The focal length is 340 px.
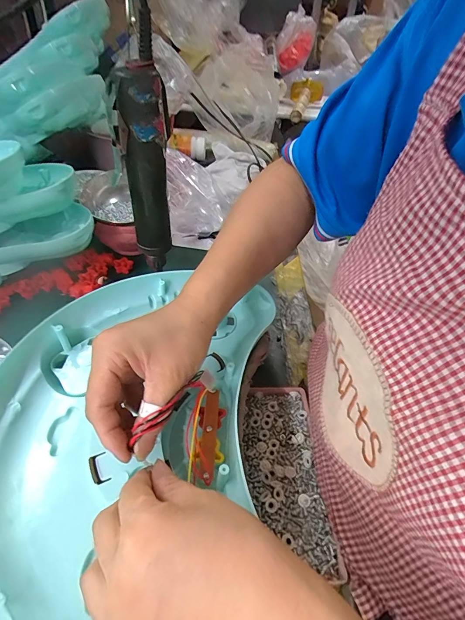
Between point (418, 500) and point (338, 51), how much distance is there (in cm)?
180.8

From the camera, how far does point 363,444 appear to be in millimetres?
213

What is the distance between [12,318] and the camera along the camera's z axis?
1.317 ft

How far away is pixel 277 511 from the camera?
269 millimetres

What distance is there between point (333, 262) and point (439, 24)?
2.425 feet

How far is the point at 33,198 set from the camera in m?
0.360

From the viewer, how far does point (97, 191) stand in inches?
19.24

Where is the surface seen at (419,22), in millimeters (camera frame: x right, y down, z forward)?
(118, -180, 211)

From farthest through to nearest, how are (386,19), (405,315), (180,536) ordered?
1. (386,19)
2. (405,315)
3. (180,536)

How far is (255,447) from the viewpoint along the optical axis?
31.2 centimetres

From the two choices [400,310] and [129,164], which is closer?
[400,310]

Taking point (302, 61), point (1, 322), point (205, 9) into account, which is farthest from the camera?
point (302, 61)

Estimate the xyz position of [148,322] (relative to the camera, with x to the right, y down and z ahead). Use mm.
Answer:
(-58, 9, 232)

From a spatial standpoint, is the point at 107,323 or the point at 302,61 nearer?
the point at 107,323

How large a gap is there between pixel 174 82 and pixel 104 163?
22.0 cm

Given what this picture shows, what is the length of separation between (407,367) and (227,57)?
92.8cm

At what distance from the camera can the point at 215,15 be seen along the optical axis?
0.889 meters

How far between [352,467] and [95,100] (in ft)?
2.031

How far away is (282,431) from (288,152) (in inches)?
10.66

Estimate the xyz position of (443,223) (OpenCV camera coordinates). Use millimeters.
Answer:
(96, -40, 154)

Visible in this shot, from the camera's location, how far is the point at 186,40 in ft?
2.849

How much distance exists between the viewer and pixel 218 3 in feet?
2.910

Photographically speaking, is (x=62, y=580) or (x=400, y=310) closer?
(x=400, y=310)
